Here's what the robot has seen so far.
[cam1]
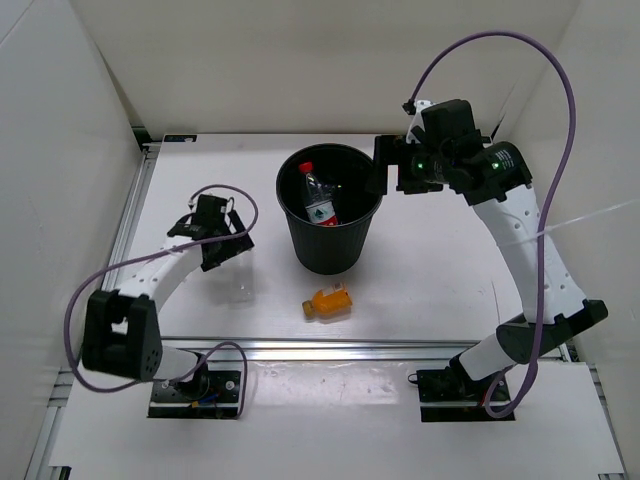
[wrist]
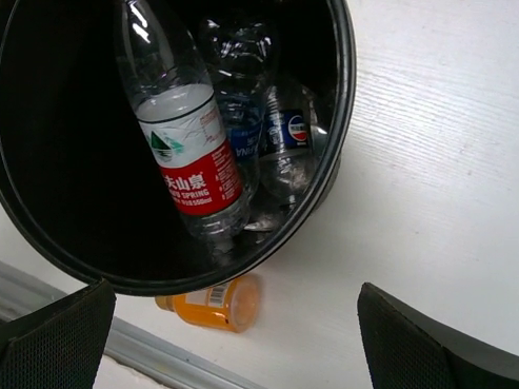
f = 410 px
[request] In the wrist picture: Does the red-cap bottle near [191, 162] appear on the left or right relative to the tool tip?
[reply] left
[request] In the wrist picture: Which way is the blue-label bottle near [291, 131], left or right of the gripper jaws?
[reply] right
